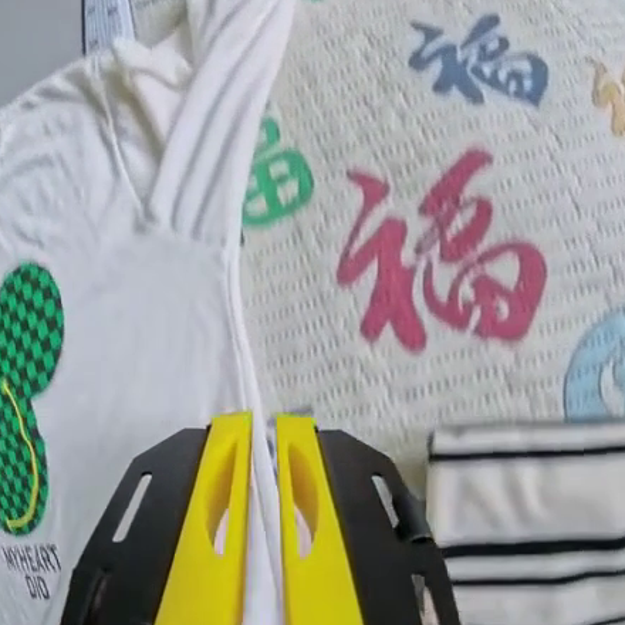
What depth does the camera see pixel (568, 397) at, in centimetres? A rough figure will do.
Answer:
17
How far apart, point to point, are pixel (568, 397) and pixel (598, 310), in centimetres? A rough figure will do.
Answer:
5
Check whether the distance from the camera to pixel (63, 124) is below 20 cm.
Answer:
nope
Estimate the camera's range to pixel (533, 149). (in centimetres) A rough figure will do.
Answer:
19
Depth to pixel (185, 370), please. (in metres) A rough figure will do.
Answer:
0.23
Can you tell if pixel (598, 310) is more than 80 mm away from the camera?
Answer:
yep
